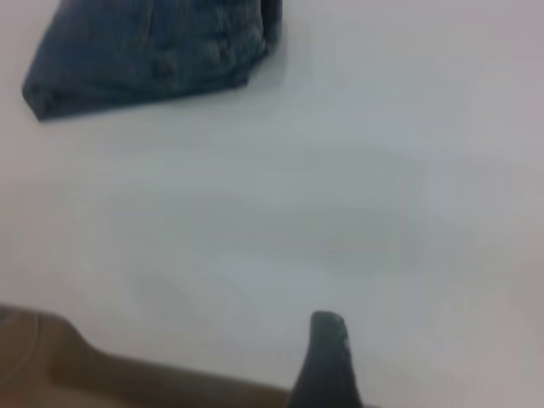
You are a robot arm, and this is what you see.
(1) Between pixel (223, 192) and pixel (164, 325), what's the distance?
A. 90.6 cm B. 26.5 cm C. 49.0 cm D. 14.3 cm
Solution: D
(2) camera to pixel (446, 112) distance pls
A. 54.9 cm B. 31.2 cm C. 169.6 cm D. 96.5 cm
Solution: A
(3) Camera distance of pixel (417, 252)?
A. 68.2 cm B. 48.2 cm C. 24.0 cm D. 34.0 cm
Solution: B
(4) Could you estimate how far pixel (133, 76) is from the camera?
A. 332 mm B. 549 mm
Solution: B
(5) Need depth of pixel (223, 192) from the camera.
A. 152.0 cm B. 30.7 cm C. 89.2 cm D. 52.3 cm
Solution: D
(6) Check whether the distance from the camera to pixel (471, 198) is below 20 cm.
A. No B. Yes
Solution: A
